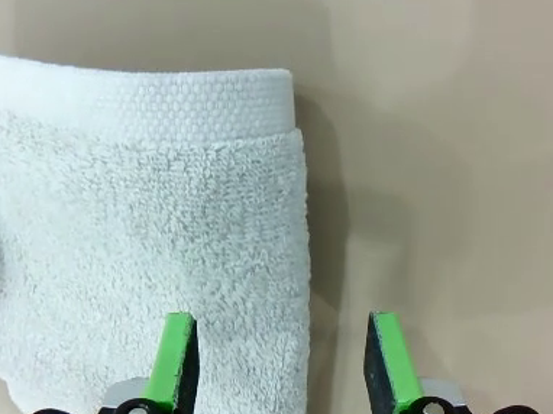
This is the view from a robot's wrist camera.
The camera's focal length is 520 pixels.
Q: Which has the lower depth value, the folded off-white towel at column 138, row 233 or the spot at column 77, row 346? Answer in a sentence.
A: Of the folded off-white towel at column 138, row 233 and the spot at column 77, row 346, the shallower in depth is the folded off-white towel at column 138, row 233.
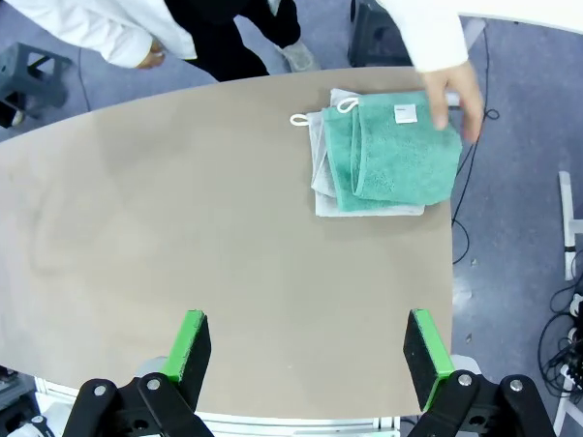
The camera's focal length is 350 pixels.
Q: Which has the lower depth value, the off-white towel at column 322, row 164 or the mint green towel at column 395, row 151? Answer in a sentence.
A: Of the off-white towel at column 322, row 164 and the mint green towel at column 395, row 151, the shallower in depth is the mint green towel.
